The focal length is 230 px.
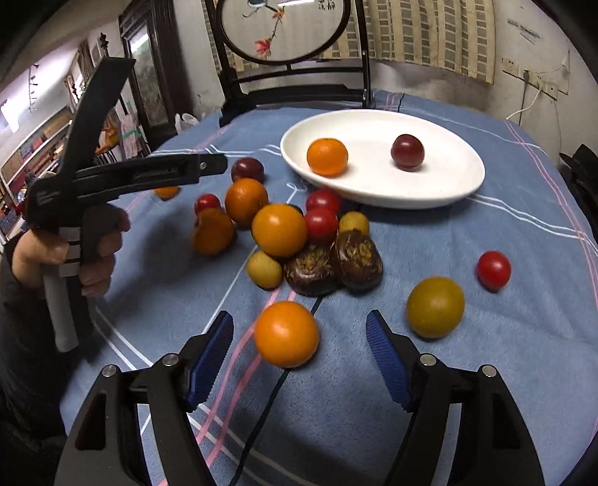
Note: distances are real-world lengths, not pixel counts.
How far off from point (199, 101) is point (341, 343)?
180.9cm

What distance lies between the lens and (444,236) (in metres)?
0.176

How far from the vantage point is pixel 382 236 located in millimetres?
185

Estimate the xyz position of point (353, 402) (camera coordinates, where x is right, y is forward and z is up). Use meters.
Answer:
(0.030, 0.109, -0.084)

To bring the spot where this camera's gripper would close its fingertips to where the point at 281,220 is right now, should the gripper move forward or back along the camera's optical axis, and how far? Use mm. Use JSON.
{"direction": "forward", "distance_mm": 19}

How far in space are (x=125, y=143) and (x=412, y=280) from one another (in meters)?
2.176

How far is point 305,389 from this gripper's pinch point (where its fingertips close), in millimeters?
44

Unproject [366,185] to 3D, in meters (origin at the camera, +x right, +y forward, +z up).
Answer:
(0.069, 0.226, 0.071)

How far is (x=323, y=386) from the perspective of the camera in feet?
0.388

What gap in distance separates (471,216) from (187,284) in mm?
281

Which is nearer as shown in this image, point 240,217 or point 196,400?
point 196,400

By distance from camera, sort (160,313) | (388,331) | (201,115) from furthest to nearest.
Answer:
(201,115), (160,313), (388,331)

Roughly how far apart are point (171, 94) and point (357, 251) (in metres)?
1.668

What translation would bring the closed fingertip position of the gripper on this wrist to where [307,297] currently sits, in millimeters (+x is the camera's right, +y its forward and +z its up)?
(4, 31, 6)

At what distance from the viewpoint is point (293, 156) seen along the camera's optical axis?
0.830 ft

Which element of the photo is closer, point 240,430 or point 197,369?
point 197,369

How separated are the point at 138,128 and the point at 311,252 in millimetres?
2007

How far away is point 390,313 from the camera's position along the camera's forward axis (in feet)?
0.471

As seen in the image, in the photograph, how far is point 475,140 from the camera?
301mm

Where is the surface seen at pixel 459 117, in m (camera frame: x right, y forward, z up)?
(0.378, 0.377, 0.325)

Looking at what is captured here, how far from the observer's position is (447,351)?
0.117 metres

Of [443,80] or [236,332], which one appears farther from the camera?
[443,80]

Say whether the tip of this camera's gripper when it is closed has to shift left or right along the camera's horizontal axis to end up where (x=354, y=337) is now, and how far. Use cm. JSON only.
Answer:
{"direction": "right", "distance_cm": 3.3}

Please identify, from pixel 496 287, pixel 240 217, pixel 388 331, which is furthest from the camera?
pixel 240 217

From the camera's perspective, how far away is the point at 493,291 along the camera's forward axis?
0.441 ft

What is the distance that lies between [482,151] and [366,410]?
1.357 ft

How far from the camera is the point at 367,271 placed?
0.140 meters
